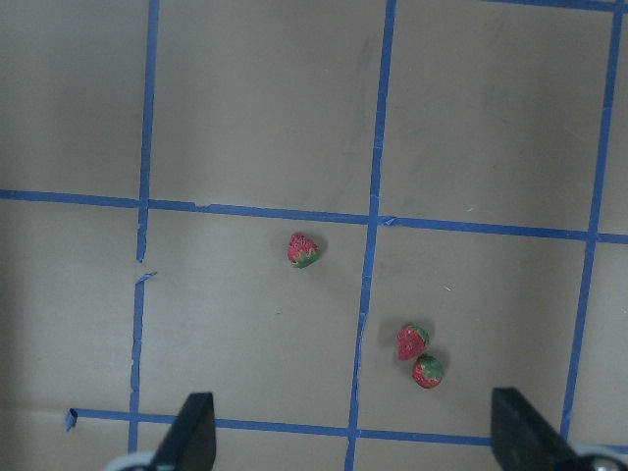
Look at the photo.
Measured in 3D, the distance from pixel x=458, y=48 to pixel x=500, y=114 is 8.1 cm.
The depth at pixel x=575, y=31 is 46.7 cm.
The depth of pixel x=458, y=48 is 46.9 cm.
